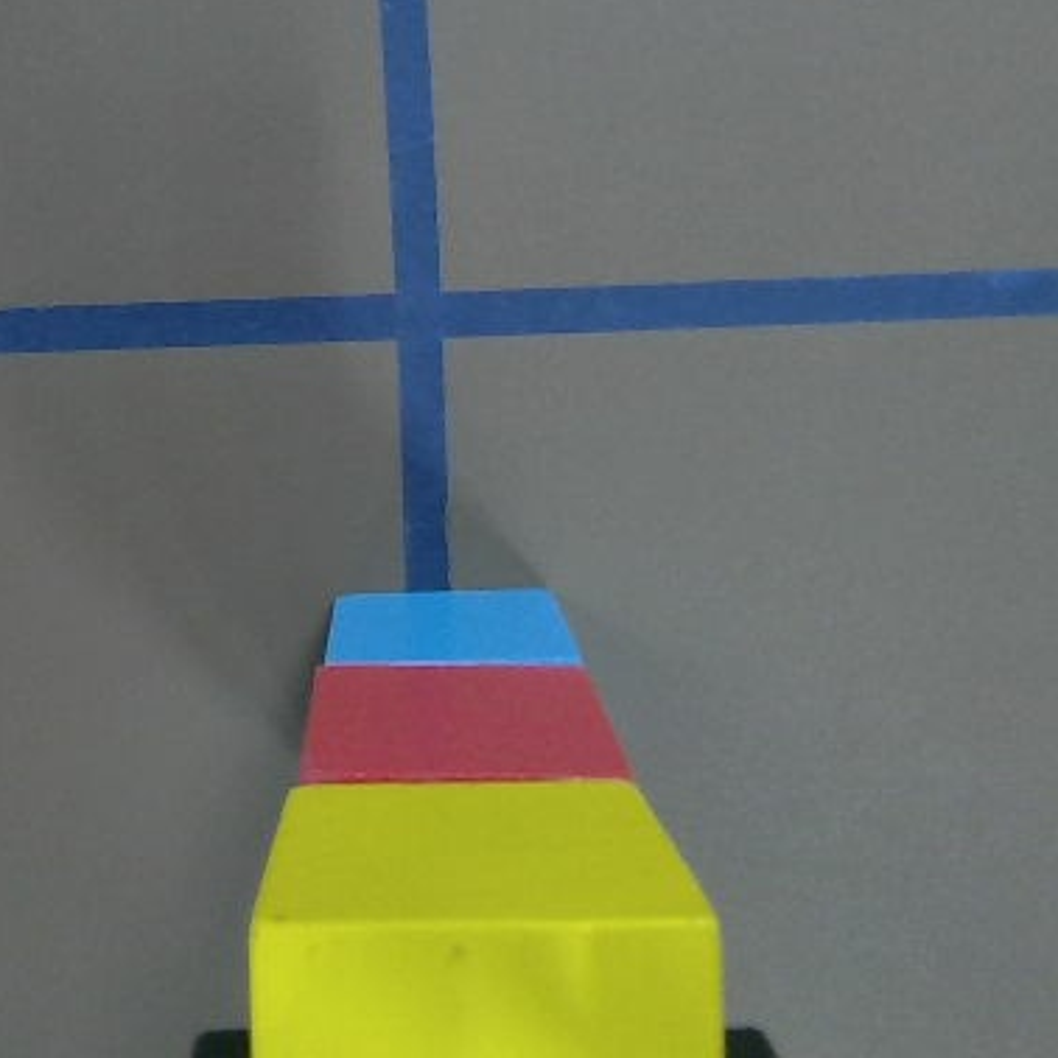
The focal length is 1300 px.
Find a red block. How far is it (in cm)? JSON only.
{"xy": [466, 723], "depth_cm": 21.2}
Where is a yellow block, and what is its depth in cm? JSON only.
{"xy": [482, 925], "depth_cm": 13.7}
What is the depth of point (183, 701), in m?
0.292
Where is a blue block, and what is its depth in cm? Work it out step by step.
Position in the image: (454, 628)
Edge pixels: (331, 626), (566, 626)
Size in pixels = 566 - 331 = 235 px
Physical size ≈ 4.7 cm
Depth = focal length * physical size / size in pixels = 1300 * 4.7 / 235 = 26.0 cm
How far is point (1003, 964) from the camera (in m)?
0.297
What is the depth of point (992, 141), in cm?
27.7
